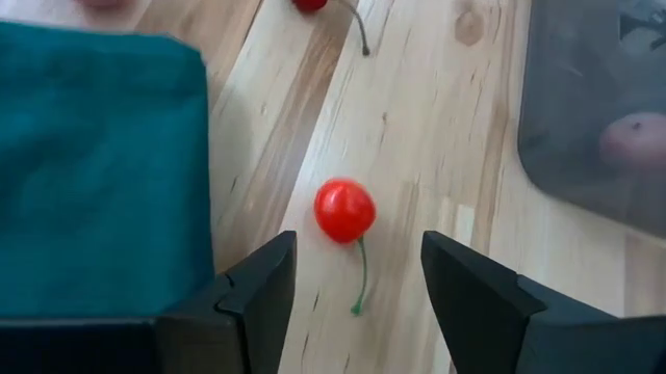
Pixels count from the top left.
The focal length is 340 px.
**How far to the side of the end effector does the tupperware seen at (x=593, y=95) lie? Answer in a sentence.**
The lateral move that lines the hand up with the tupperware seen at (x=593, y=95) is 5.8 in to the right.

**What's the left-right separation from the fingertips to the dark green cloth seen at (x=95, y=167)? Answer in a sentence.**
Lining my fingers up with the dark green cloth seen at (x=95, y=167) takes a sideways move of 3.7 in to the left.

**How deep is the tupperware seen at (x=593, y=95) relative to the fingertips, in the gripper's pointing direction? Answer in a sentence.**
Along the tool axis, the tupperware seen at (x=593, y=95) sits beyond the tool tip by 4.5 in.

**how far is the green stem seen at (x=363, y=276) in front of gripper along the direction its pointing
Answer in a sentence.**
Depth-wise, along the approach, the green stem seen at (x=363, y=276) lies in front of the fingers by 1.0 in.

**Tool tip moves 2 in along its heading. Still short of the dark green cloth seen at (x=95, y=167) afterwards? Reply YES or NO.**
NO

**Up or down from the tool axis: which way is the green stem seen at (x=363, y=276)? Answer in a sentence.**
In the gripper frame, pointing straight at the green stem seen at (x=363, y=276) requires the gripper to move down.

